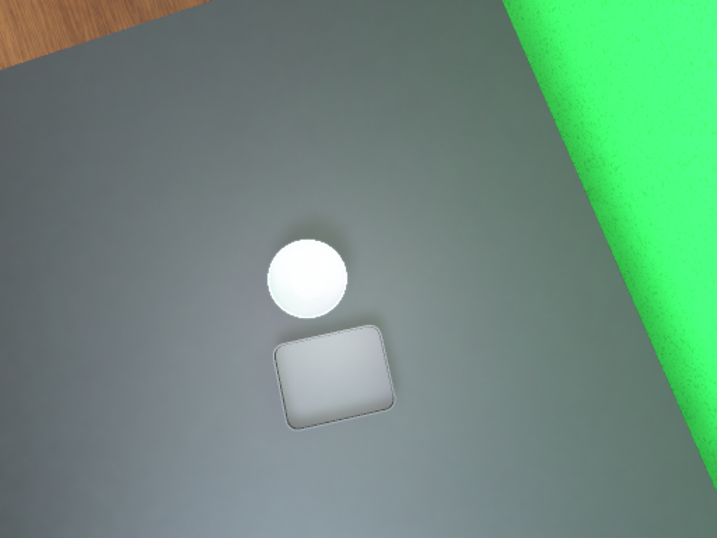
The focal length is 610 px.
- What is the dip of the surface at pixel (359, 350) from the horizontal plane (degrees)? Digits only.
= 0
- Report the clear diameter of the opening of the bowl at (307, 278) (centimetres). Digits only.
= 9.4
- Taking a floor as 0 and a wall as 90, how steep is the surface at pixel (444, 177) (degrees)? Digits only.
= 0
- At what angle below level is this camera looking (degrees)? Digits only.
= 82
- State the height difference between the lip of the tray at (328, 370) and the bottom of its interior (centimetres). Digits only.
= 1.6
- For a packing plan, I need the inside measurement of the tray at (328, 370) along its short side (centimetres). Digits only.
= 10.5
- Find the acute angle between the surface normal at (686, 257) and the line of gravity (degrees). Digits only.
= 90
